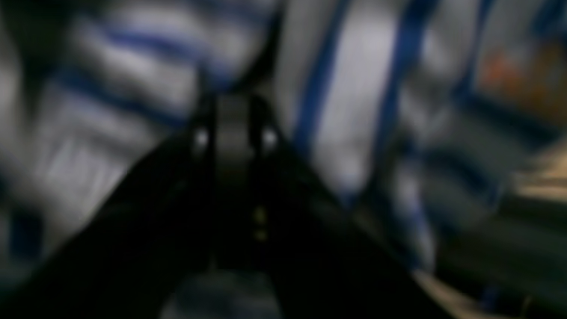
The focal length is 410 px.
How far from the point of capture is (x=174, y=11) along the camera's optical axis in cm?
13.7

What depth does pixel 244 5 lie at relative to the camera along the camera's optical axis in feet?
0.476

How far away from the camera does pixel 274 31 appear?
0.149 m

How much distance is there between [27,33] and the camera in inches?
4.79

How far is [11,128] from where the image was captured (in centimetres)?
11.9

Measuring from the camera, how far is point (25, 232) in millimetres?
124

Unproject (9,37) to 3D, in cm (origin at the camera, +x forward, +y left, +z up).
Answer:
(12.0, 8.8, 3.9)

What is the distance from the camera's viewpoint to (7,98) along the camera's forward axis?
11.8cm

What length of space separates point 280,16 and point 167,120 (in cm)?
5.6

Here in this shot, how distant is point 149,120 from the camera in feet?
0.439

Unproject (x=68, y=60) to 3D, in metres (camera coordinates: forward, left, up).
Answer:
(0.126, 0.071, 0.033)

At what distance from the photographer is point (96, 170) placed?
127 millimetres

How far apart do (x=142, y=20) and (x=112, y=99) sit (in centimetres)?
2.9

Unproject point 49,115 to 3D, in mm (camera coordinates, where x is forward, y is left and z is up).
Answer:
(123, 76, 14)

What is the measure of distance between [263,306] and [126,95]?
3.73 inches
